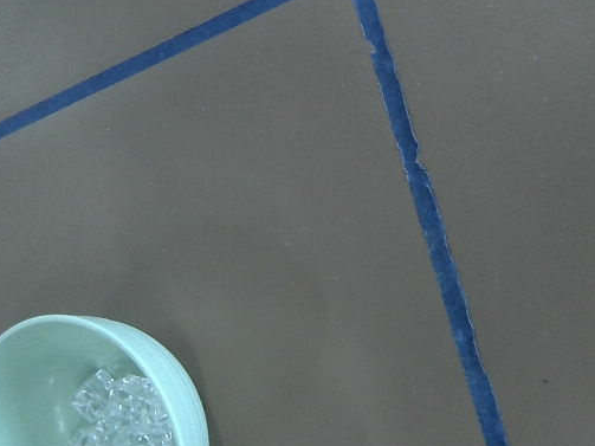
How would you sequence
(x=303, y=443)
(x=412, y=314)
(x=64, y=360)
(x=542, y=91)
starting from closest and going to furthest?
(x=542, y=91) → (x=412, y=314) → (x=303, y=443) → (x=64, y=360)

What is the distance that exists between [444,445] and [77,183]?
24.8 centimetres

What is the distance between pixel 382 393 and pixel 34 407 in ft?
0.62

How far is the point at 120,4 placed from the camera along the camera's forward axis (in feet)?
1.04

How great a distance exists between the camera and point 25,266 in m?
0.34

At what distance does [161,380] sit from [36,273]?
0.14 meters

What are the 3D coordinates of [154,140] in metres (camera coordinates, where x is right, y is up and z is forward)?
(-0.080, 0.047, 0.309)

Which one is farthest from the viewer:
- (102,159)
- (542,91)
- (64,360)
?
(102,159)

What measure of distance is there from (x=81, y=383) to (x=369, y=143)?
0.676 ft

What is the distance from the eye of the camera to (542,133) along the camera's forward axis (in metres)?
0.23

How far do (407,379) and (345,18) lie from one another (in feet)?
0.58

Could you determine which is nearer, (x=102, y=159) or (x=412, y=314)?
(x=412, y=314)

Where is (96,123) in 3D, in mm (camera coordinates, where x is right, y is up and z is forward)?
(-118, 58, 324)

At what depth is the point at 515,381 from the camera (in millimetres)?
240

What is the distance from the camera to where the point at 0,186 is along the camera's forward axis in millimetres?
352

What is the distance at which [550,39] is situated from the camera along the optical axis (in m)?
0.23

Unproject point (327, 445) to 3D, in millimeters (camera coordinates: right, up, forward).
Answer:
(15, -110, 273)

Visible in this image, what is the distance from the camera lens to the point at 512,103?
23.9 centimetres

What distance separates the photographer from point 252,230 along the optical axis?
287 mm

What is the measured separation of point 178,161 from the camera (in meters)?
0.30

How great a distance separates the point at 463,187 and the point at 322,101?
0.266ft

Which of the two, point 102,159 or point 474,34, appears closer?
point 474,34

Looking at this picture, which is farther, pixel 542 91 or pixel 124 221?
pixel 124 221
